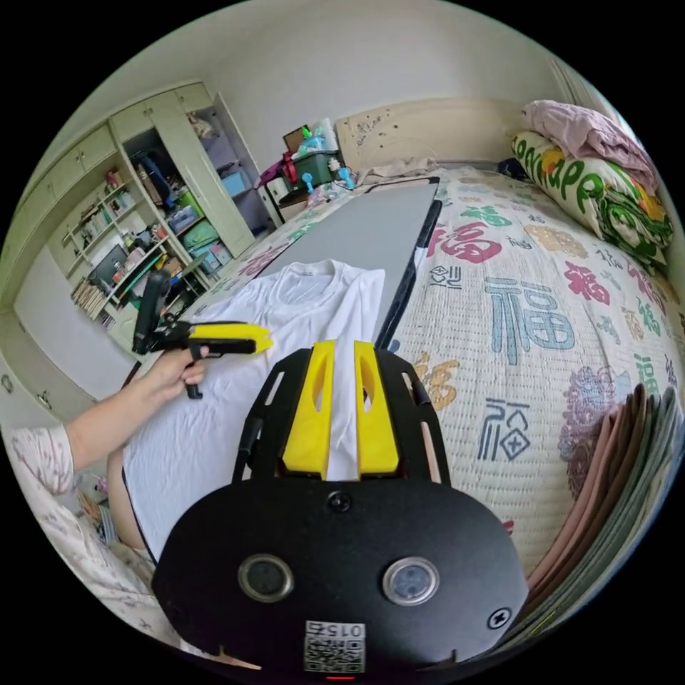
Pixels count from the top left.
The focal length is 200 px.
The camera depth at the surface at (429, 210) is 53.0 centimetres.
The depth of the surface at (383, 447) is 6.3 centimetres.
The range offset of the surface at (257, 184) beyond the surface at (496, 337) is 146.5 centimetres.
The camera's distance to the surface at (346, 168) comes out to 120.7 centimetres.
